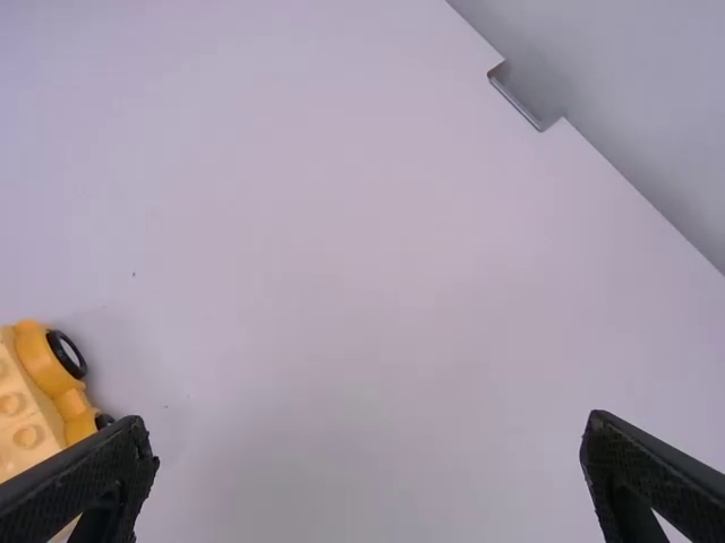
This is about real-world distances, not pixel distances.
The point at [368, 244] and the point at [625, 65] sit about nine inches from each other.
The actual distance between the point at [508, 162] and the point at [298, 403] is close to nine inches.
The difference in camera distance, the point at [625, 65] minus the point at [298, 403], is three inches.
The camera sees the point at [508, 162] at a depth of thirteen inches.
